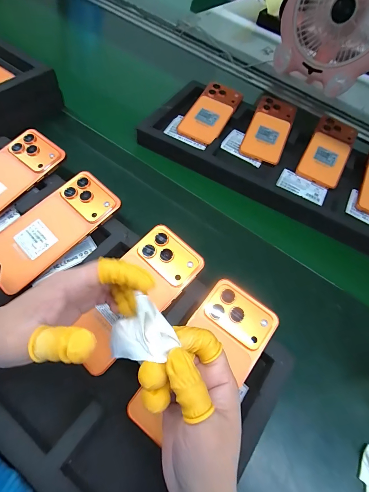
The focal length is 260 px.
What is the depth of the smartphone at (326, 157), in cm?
48.2
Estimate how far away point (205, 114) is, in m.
0.496
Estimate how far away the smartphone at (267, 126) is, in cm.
49.5
